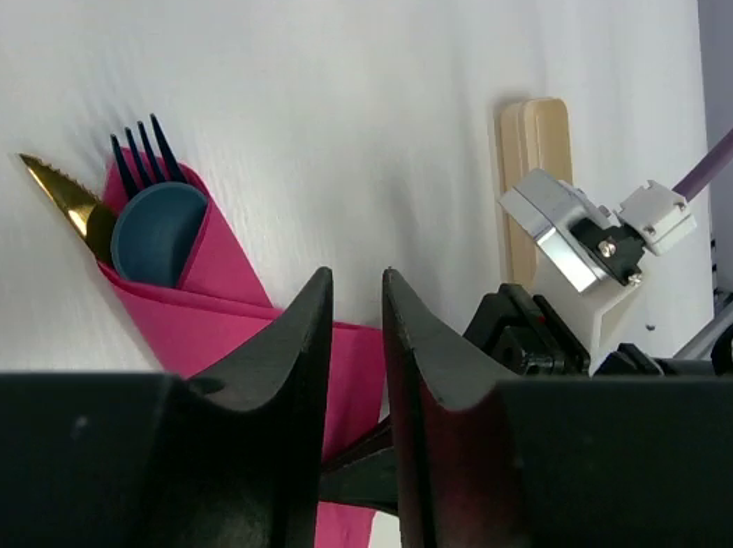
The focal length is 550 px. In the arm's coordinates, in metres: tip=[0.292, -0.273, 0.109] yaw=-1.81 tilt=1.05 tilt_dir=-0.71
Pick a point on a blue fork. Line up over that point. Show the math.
Blue fork: at (175, 174)
Spot straight below the gripper: (211, 262)
Gap right in the picture ≈ -0.016 m
Gap up in the picture ≈ 0.035 m
Picture right, in the arm's axes = (cos(yaw), sin(yaw)) = (cos(-1.81), sin(-1.81)) = (-0.237, -0.972)
Picture up, in the arm's axes = (-sin(yaw), cos(yaw)) = (0.972, -0.237)
Move = gap right × picture right + gap up × picture up = -0.016 × (-0.237, -0.972) + 0.035 × (0.972, -0.237) = (0.038, 0.007) m
Target = tip + move = (0.292, -0.273) + (0.038, 0.007) = (0.330, -0.266) m
Distance to move = √(0.038² + 0.007²) = 0.039 m
Lined up before moving (within 0.02 m)? 0.039 ≥ 0.02, so no
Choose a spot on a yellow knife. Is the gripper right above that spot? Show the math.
Yellow knife: at (91, 219)
Spot straight below the gripper: (211, 262)
Gap right in the picture ≈ -0.045 m
Gap up in the picture ≈ 0.018 m
Picture right, in the arm's axes = (cos(yaw), sin(yaw)) = (cos(-1.81), sin(-1.81)) = (-0.237, -0.972)
Picture up, in the arm's axes = (-sin(yaw), cos(yaw)) = (0.972, -0.237)
Move = gap right × picture right + gap up × picture up = -0.045 × (-0.237, -0.972) + 0.018 × (0.972, -0.237) = (0.028, 0.039) m
Target = tip + move = (0.292, -0.273) + (0.028, 0.039) = (0.320, -0.234) m
Distance to move = √(0.028² + 0.039²) = 0.048 m
Lined up (within 0.02 m)? 0.048 ≥ 0.02, so no
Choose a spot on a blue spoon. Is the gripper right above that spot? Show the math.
Blue spoon: at (157, 227)
Spot straight below the gripper: (211, 262)
Gap right in the picture ≈ -0.023 m
Gap up in the picture ≈ 0.015 m
Picture right, in the arm's axes = (cos(yaw), sin(yaw)) = (cos(-1.81), sin(-1.81)) = (-0.237, -0.972)
Picture up, in the arm's axes = (-sin(yaw), cos(yaw)) = (0.972, -0.237)
Move = gap right × picture right + gap up × picture up = -0.023 × (-0.237, -0.972) + 0.015 × (0.972, -0.237) = (0.020, 0.019) m
Target = tip + move = (0.292, -0.273) + (0.020, 0.019) = (0.312, -0.254) m
Distance to move = √(0.020² + 0.019²) = 0.028 m
Lined up (within 0.02 m)? 0.028 ≥ 0.02, so no
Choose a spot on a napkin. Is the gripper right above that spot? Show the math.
Napkin: at (193, 324)
Spot straight below the gripper: (211, 262)
Gap right in the picture ≈ -0.008 m
Gap up in the picture ≈ -0.023 m
Picture right, in the arm's axes = (cos(yaw), sin(yaw)) = (cos(-1.81), sin(-1.81)) = (-0.237, -0.972)
Picture up, in the arm's axes = (-sin(yaw), cos(yaw)) = (0.972, -0.237)
Move = gap right × picture right + gap up × picture up = -0.008 × (-0.237, -0.972) + (-0.023) × (0.972, -0.237) = (-0.020, 0.013) m
Target = tip + move = (0.292, -0.273) + (-0.020, 0.013) = (0.272, -0.260) m
Distance to move = √((-0.020)² + 0.013²) = 0.024 m
Lined up (within 0.02 m)? 0.024 ≥ 0.02, so no
